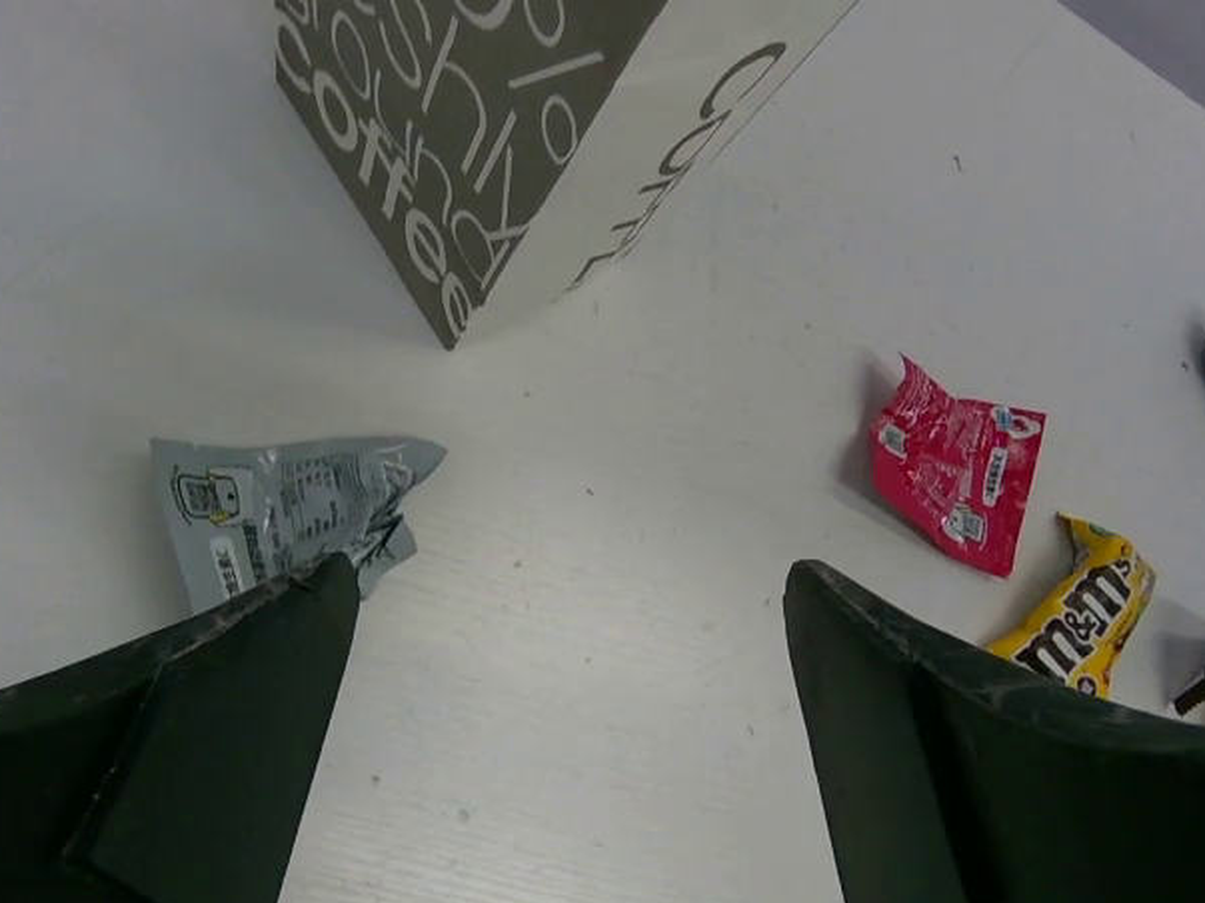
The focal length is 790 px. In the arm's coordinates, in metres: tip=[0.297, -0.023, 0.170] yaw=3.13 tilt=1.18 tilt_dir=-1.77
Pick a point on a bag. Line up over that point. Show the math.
Bag: at (510, 140)
Spot straight below the gripper: (409, 630)
Error right in the image: about -0.006 m, after correcting for the viewing angle (in raw pixels, the point is right of the landing spot)
Error up in the image: about 0.115 m
Image right, in the arm's axes = (cos(yaw), sin(yaw)) = (cos(3.13), sin(3.13)) = (-1.000, 0.012)
Image up, in the arm's axes = (-sin(yaw), cos(yaw)) = (-0.012, -1.000)
Move = error right * image right + error up * image up = -0.006 * (-1.000, 0.012) + 0.115 * (-0.012, -1.000) = (0.005, -0.115) m
Goal = tip + move = (0.297, -0.023) + (0.005, -0.115) = (0.302, -0.138) m
Length of the move = sqrt(0.005^2 + (-0.115)^2) = 0.115 m
Lined up to begin with (within 0.02 m)? 0.115 >= 0.02, so no
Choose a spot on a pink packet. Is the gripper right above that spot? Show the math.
Pink packet: at (952, 464)
Spot straight below the gripper: (409, 630)
Error right in the image: about 0.256 m
Error up in the image: about 0.089 m
Image right, in the arm's axes = (cos(yaw), sin(yaw)) = (cos(3.13), sin(3.13)) = (-1.000, 0.012)
Image up, in the arm's axes = (-sin(yaw), cos(yaw)) = (-0.012, -1.000)
Move = error right * image right + error up * image up = 0.256 * (-1.000, 0.012) + 0.089 * (-0.012, -1.000) = (-0.257, -0.086) m
Goal = tip + move = (0.297, -0.023) + (-0.257, -0.086) = (0.040, -0.109) m
Length of the move = sqrt((-0.257)^2 + (-0.086)^2) = 0.271 m
Lined up (within 0.02 m)? 0.271 >= 0.02, so no
